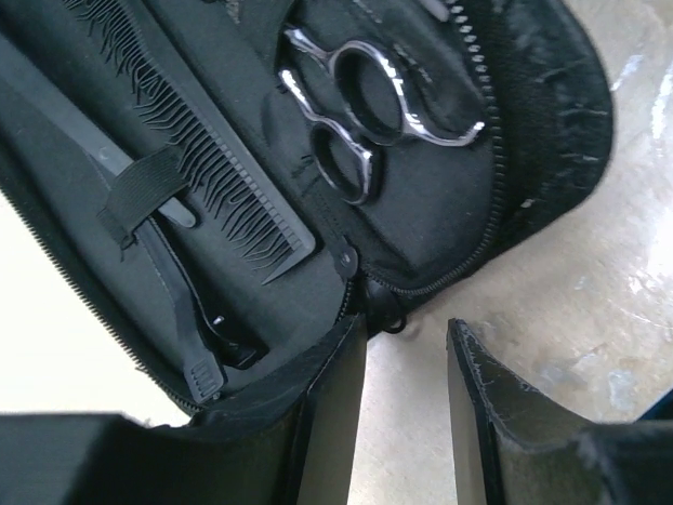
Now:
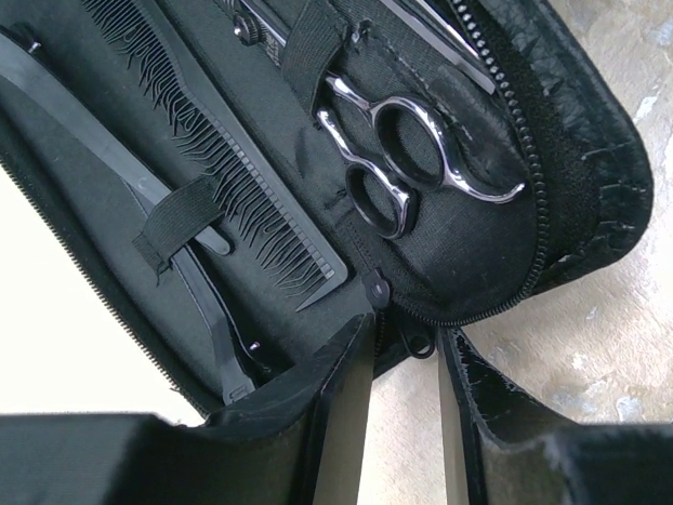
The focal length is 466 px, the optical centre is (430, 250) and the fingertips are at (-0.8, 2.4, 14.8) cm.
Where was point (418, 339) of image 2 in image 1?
[390, 313]
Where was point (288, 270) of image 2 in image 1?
[254, 242]
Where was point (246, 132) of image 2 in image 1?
[210, 99]
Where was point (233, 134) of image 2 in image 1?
[196, 101]
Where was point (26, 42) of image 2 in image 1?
out of view
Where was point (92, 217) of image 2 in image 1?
[55, 192]
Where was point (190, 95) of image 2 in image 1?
[153, 61]
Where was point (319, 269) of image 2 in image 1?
[286, 240]
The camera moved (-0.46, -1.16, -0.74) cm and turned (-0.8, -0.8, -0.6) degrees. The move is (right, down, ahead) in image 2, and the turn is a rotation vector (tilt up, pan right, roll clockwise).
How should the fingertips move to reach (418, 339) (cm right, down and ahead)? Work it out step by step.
Same point in image 1: (390, 313)
Lens distortion: small
With the camera's turn undone = (390, 313) rotated by (0.8, 0.8, 0.6) degrees = (396, 306)
Shift in y = 306 − 339 = -33 px
Pixels from centre = 306 − 250 = 56 px
Depth = (focal length × move down − pixels from centre × move ahead) ÷ shift = (466 × (-1.16) − 56 × (-0.74)) ÷ (-33) = (-540.56 − (-41.44)) ÷ (-33) = -499.12 ÷ (-33) = 15.1 cm
Right of the camera = (x − centre x) × depth ÷ focal length = (418 − 430) × 15.1 ÷ 466 = -0.4 cm
Down from the camera = (y − centre y) × depth ÷ focal length = (339 − 250) × 15.1 ÷ 466 = 2.9 cm
From the fingertips = (right, down, depth) − fingertips = (-0.4, 2.9, 15.1) − (-0.8, 2.4, 14.8) = (0.4, 0.5, 0.3) cm
Would the fingertips close on that exact spot? yes
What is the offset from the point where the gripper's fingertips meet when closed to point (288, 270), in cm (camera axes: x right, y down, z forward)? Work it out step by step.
Same point in image 1: (254, 242)
Lens distortion: small
With the camera's turn undone = (254, 242) rotated by (0.8, 0.8, 0.6) degrees = (261, 234)
Shift in y = 234 − 270 = -36 px
Pixels from centre = 234 − 250 = -16 px
Depth = (focal length × move down − pixels from centre × move ahead) ÷ shift = (466 × (-1.16) − (-16) × (-0.74)) ÷ (-36) = (-540.56 − 11.84) ÷ (-36) = -552.4 ÷ (-36) = 15.3 cm
Right of the camera = (x − centre x) × depth ÷ focal length = (288 − 430) × 15.3 ÷ 466 = -4.7 cm
Down from the camera = (y − centre y) × depth ÷ focal length = (270 − 250) × 15.3 ÷ 466 = 0.7 cm
From the fingertips = (right, down, depth) − fingertips = (-4.7, 0.7, 15.3) − (-0.8, 2.4, 14.8) = (-3.9, -1.7, 0.5) cm
Would the fingertips close on that exact spot? no
